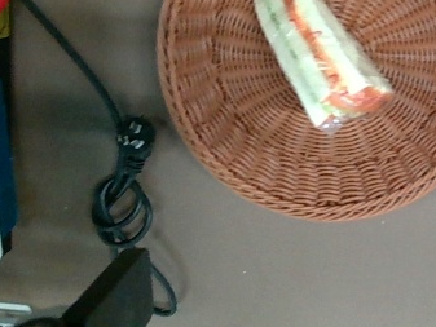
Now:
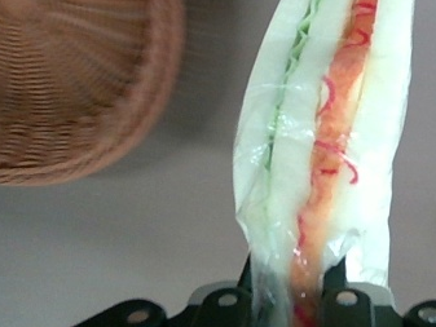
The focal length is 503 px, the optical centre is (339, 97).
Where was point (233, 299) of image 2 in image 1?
on the gripper
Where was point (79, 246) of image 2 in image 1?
[366, 271]
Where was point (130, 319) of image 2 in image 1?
on the gripper
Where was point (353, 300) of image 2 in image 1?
on the gripper
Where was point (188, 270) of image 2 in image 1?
out of view
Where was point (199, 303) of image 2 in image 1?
on the gripper
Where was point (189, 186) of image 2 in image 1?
out of view
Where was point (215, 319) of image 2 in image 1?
on the gripper
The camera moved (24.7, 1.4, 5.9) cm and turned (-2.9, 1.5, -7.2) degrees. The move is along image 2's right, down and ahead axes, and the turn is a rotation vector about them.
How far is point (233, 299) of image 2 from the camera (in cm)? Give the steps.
Same point in image 1: it moves with the camera, so can't triangulate
Estimated depth: about 11.5 cm
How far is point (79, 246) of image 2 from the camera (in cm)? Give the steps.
Same point in image 1: (366, 271)
Lens distortion: small
Without the rotation = (366, 271) rotated by (2.9, -1.5, 7.2) degrees = (332, 244)
Shift in x = 332 - 79 = 253 px
Pixels from centre = 332 - 339 = -7 px
Depth = (focal length * move right - pixels from centre * move ahead) / shift = (503 * 24.7 - (-7) * 5.9) / 253 = (12424.1 - (-41.3)) / 253 = 12465.4 / 253 = 49.3 cm
